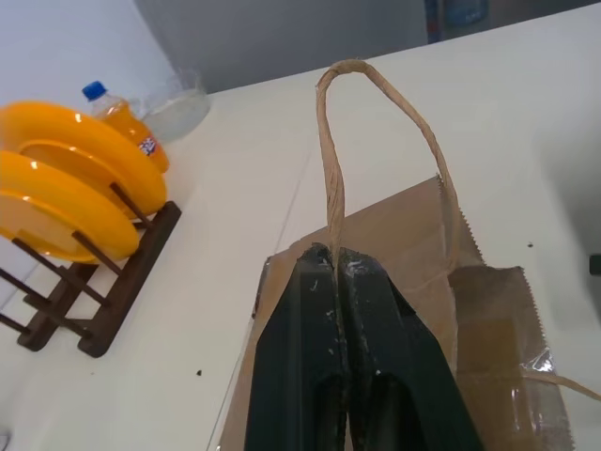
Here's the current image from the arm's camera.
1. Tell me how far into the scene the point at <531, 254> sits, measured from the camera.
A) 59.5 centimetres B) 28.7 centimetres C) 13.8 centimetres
B
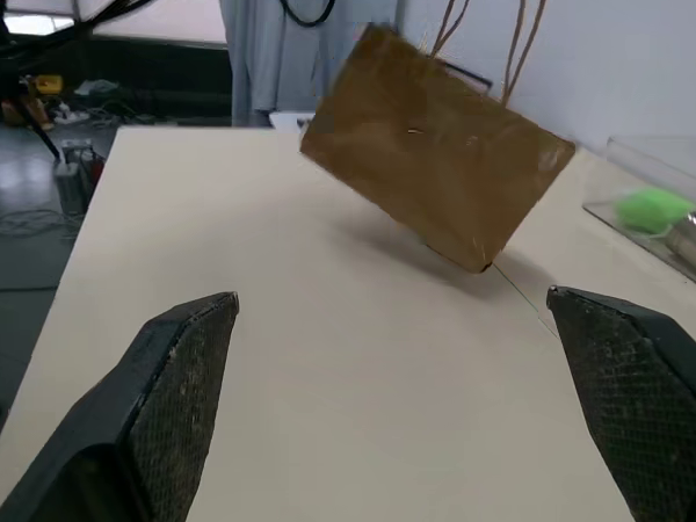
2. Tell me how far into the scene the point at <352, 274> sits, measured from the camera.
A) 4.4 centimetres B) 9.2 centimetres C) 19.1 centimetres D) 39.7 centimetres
D
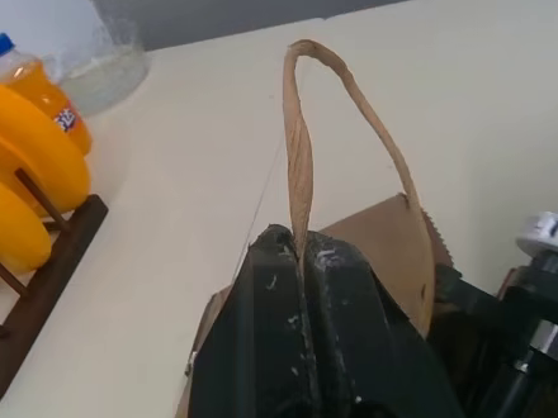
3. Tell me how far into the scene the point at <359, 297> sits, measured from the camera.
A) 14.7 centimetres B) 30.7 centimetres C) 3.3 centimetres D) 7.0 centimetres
D
